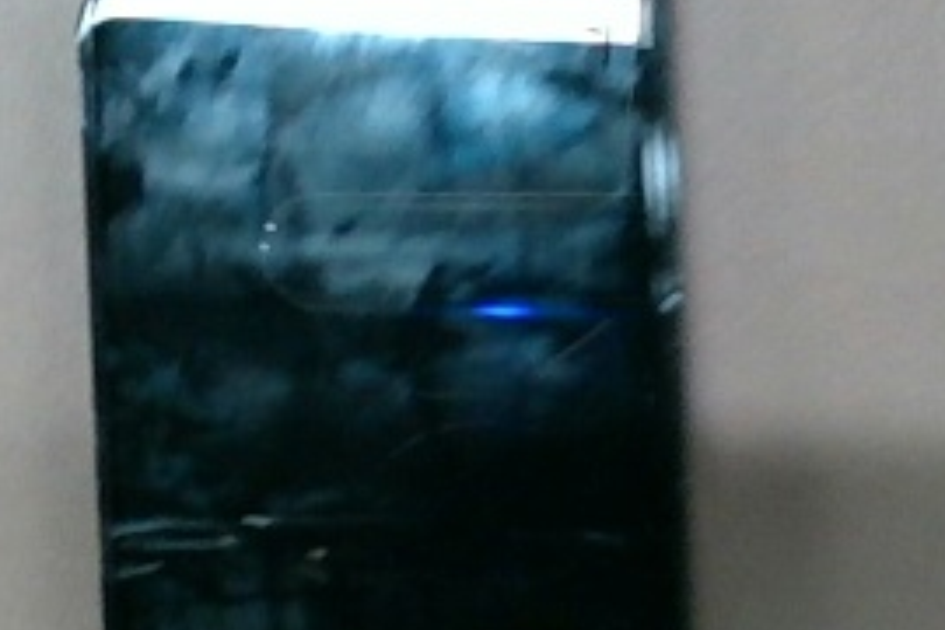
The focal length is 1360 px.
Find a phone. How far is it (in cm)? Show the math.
Pixel: (390, 176)
Edges: (103, 528), (680, 506)
Size in pixels = sqrt((680 - 103)^2 + (528 - 506)^2) = 577 px
True size ≈ 7.1 cm
Distance = focal length * true size / size in pixels = 1360 * 7.1 / 577 = 16.7 cm
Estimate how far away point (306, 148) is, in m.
0.166
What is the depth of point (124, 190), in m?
0.168
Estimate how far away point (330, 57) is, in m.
0.166
